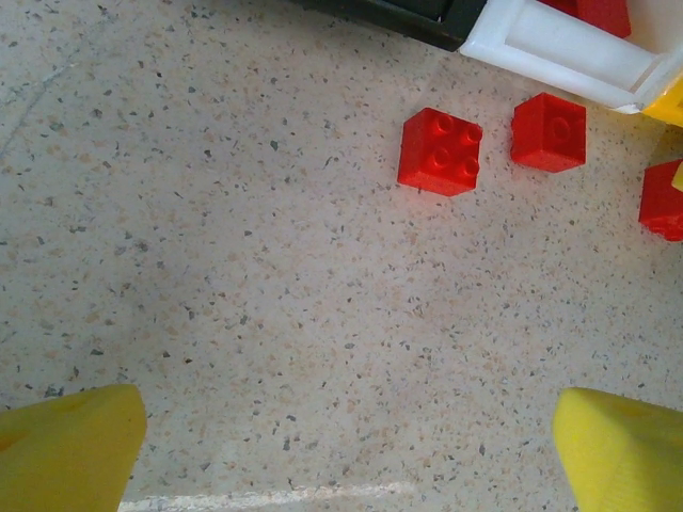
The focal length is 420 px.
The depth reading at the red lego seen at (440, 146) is 184 millimeters.
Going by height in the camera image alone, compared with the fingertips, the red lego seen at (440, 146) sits higher.
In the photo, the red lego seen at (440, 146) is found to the right of the gripper.
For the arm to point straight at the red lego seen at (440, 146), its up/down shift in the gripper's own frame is 32 millimeters up.
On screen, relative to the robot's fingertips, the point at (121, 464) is lower.
